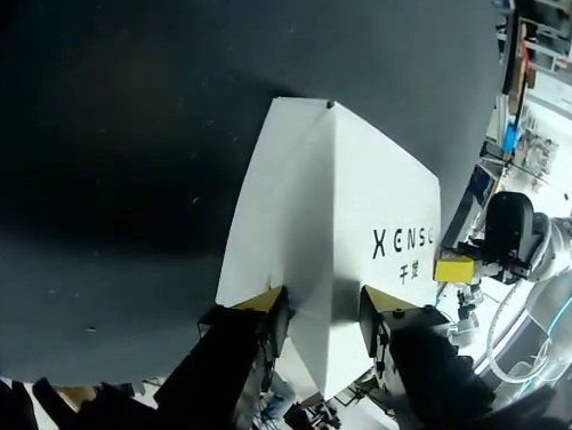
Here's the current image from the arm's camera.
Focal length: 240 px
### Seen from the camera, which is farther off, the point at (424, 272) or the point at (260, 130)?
Probably the point at (424, 272).

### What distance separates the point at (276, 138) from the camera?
Roughly 11.5 cm.

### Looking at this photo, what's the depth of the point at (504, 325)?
The camera is 242.6 cm from the point at (504, 325).

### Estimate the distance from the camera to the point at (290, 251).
Maybe 11.2 cm.

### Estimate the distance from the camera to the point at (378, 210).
Maybe 12.3 cm.

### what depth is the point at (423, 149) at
Depth: 25.2 cm.

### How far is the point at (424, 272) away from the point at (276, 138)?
Somewhere around 17.6 cm.

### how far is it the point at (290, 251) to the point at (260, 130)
About 6.4 cm apart.

